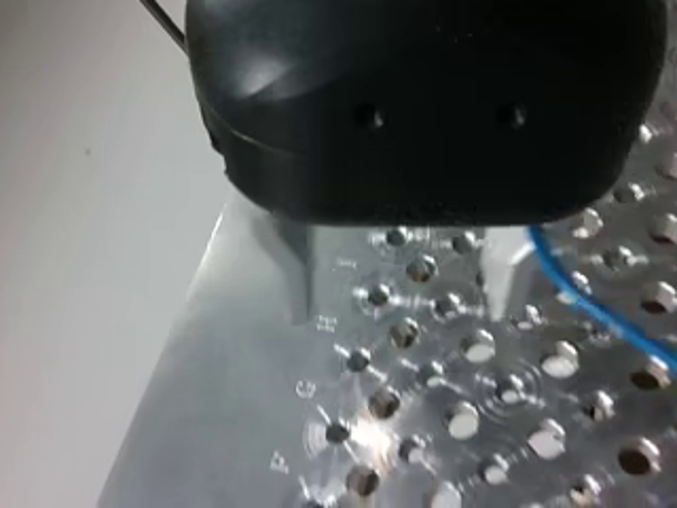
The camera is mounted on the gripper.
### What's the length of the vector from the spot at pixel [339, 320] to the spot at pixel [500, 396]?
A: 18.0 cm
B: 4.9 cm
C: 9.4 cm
B

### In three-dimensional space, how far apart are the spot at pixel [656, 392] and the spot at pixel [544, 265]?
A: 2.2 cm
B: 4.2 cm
B

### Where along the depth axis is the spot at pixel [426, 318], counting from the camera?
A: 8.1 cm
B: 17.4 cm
B

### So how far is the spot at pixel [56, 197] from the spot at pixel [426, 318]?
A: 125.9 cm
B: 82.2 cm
A

